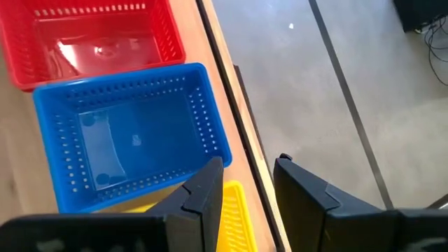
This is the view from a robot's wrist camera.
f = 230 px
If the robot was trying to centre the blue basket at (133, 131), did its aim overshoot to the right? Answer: Yes
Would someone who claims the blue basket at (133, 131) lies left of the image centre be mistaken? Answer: No
